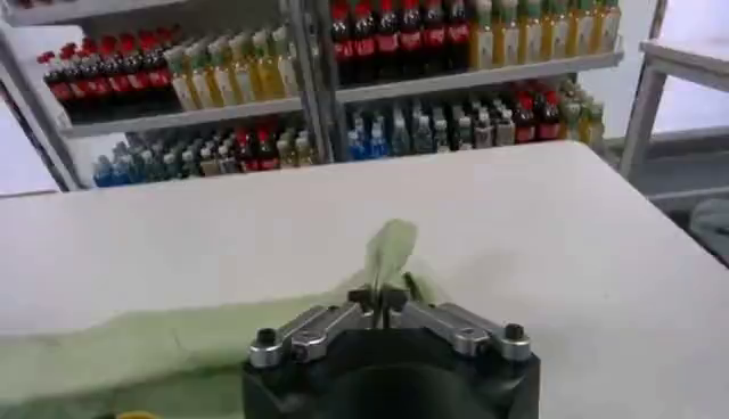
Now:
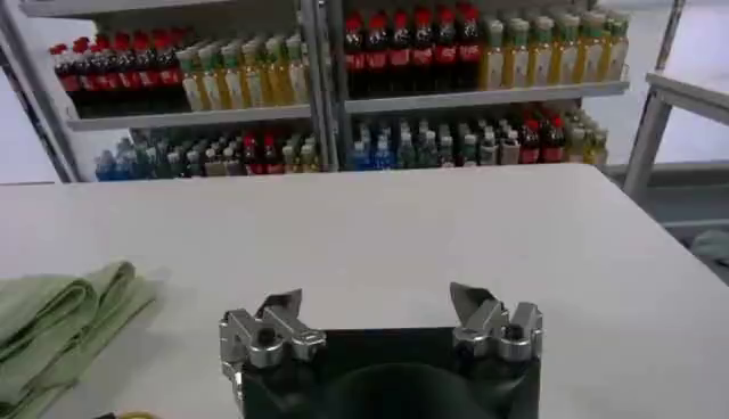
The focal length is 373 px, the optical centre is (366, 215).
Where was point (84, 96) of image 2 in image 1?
[76, 103]
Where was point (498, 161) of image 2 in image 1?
[493, 142]
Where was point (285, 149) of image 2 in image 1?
[279, 143]
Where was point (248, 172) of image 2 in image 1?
[244, 169]
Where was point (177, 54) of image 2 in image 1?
[164, 54]
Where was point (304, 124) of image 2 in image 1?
[297, 117]
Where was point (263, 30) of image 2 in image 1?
[249, 24]
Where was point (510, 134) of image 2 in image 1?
[505, 114]
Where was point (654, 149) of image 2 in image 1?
[651, 120]
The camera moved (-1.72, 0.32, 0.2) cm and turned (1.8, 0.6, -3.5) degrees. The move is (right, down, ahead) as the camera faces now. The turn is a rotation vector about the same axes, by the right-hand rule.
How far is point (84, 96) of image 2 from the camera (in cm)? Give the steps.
Same point in image 1: (76, 103)
Lens distortion: small
Without the rotation = (76, 103) rotated by (-1.8, -0.6, 3.5) degrees = (80, 97)
Shift in x = 80 - 84 = -4 px, too small to triangulate
Depth ≈ 126.0 cm
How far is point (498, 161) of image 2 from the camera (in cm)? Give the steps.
Same point in image 1: (493, 142)
Lens distortion: small
Without the rotation = (493, 142) rotated by (-1.8, -0.6, 3.5) degrees = (492, 162)
Shift in x = 492 - 498 = -6 px, too small to triangulate
Depth ≈ 128.3 cm
